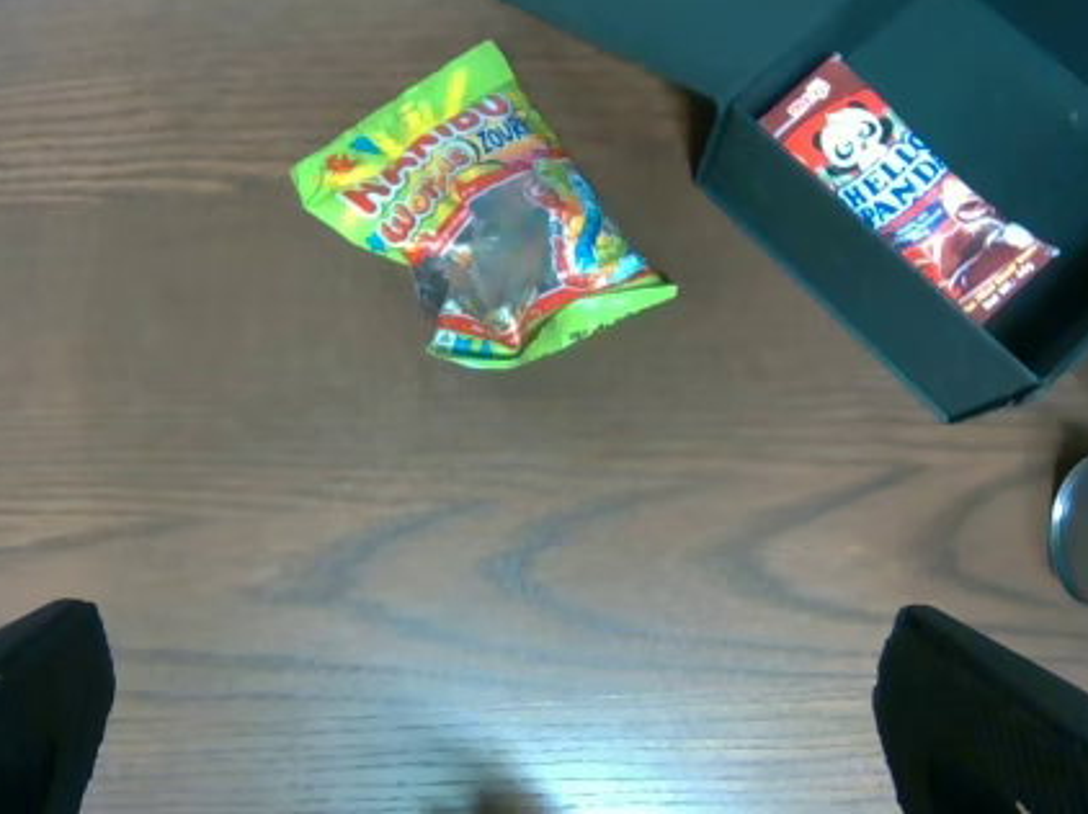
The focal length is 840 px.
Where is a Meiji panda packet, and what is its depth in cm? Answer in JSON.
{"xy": [831, 122], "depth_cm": 39.9}
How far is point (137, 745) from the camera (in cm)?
40.5
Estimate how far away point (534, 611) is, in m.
0.408
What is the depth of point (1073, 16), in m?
0.432
